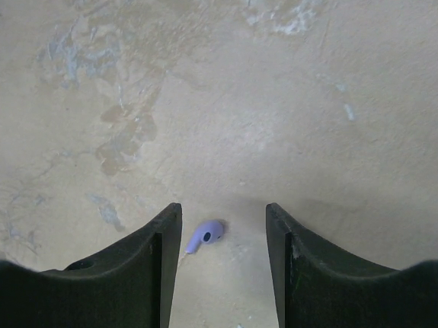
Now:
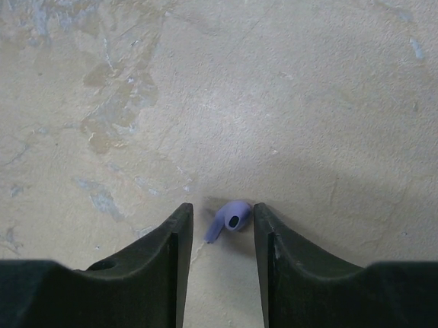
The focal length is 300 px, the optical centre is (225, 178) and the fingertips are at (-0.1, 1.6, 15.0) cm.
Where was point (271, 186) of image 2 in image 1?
[240, 210]
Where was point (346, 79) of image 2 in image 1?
[298, 131]
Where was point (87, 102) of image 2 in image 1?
[102, 133]
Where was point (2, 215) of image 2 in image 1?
[26, 220]
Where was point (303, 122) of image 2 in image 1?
[265, 161]
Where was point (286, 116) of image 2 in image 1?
[253, 155]
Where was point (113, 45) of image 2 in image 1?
[125, 91]
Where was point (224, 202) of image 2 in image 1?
[202, 220]
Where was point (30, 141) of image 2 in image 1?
[55, 161]
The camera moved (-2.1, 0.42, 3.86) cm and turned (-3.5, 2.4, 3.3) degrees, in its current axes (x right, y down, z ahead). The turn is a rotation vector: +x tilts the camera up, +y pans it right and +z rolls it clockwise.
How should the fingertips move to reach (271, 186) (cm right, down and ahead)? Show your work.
Same point in image 1: (240, 210)
Lens distortion: small
Corrected for the turn = (240, 210) rotated by (3.5, -2.4, -3.3) degrees = (229, 191)
Disparity in x = 229 − 271 = -42 px
Pixels from centre = 229 − 225 = 4 px
Depth = (focal length × move right − pixels from centre × move ahead) ÷ disparity = (300 × (-2.1) − 4 × 3.86) ÷ (-42) = (-630 − 15.44) ÷ (-42) = -645.44 ÷ (-42) = 15.4 cm
Right of the camera = (x − centre x) × depth ÷ focal length = (271 − 225) × 15.4 ÷ 300 = 2.4 cm
Down from the camera = (y − centre y) × depth ÷ focal length = (186 − 178) × 15.4 ÷ 300 = 0.4 cm
Offset = (right, down, depth) − fingertips = (2.4, 0.4, 15.4) − (-0.1, 1.6, 15.0) = (2.5, -1.2, 0.4) cm
Is that point where the fingertips would close? maybe
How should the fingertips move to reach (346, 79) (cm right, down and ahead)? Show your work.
Same point in image 1: (298, 131)
Lens distortion: small
Corrected for the turn = (298, 131) rotated by (3.5, -2.4, -3.3) degrees = (282, 109)
Disparity in x = 282 − 346 = -64 px
Pixels from centre = 282 − 225 = 57 px
Depth = (focal length × move right − pixels from centre × move ahead) ÷ disparity = (300 × (-2.1) − 57 × 3.86) ÷ (-64) = (-630 − 220.02) ÷ (-64) = -850.02 ÷ (-64) = 13.3 cm
Right of the camera = (x − centre x) × depth ÷ focal length = (346 − 225) × 13.3 ÷ 300 = 5.4 cm
Down from the camera = (y − centre y) × depth ÷ focal length = (79 − 178) × 13.3 ÷ 300 = -4.4 cm
Offset = (right, down, depth) − fingertips = (5.4, -4.4, 13.3) − (-0.1, 1.6, 15.0) = (5.5, -6.0, -1.7) cm
Is that point where the fingertips would close? no
